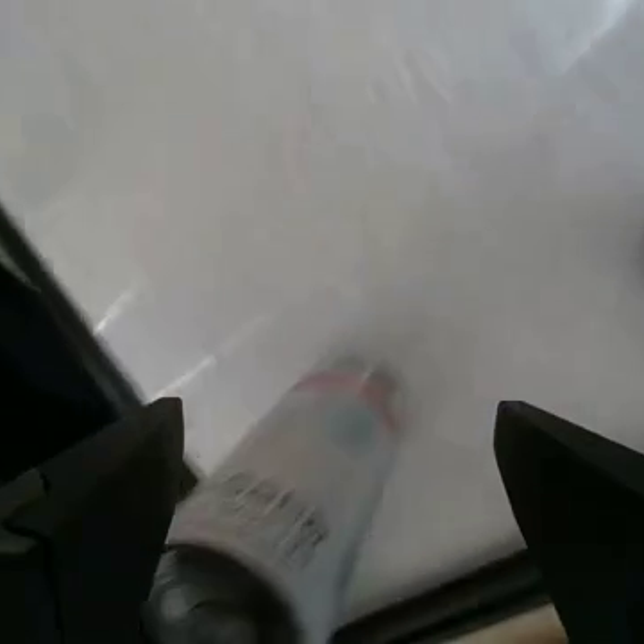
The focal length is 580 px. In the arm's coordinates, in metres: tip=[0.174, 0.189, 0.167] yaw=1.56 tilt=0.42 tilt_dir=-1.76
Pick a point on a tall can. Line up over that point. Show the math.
Tall can: at (244, 600)
Spot straight below the gripper: (457, 286)
Error right in the image ≈ -0.029 m
Error up in the image ≈ -0.059 m
Image right, in the arm's axes = (cos(yaw), sin(yaw)) = (cos(1.56), sin(1.56)) = (0.011, 1.000)
Image up, in the arm's axes = (-sin(yaw), cos(yaw)) = (-1.000, 0.011)
Move = error right · image right + error up · image up = -0.029 · (0.011, 1.000) + (-0.059) · (-1.000, 0.011) = (0.059, -0.030) m
Goal = tip + move = (0.174, 0.189) + (0.059, -0.030) = (0.233, 0.159) m
Length of the move = √(0.059² + (-0.030)²) = 0.066 m
Lined up before the move (within 0.02 m)? 0.066 ≥ 0.02, so no
